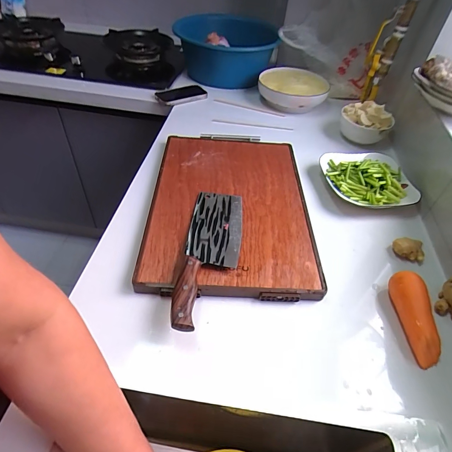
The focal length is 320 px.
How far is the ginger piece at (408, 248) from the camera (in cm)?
57.1
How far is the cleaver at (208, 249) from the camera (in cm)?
51.1
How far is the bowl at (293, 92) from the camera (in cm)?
93.5
